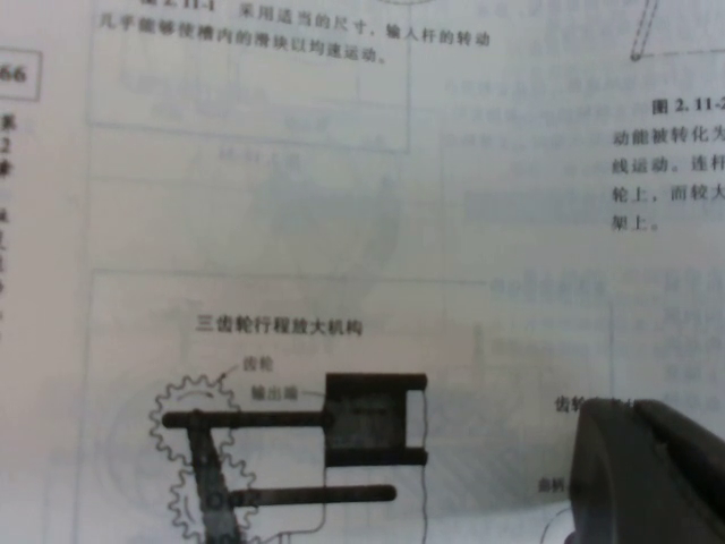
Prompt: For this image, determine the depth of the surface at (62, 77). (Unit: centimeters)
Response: 11.2

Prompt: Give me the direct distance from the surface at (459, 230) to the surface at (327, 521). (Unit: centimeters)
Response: 5.4

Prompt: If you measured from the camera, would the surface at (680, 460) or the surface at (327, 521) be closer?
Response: surface at (680, 460)

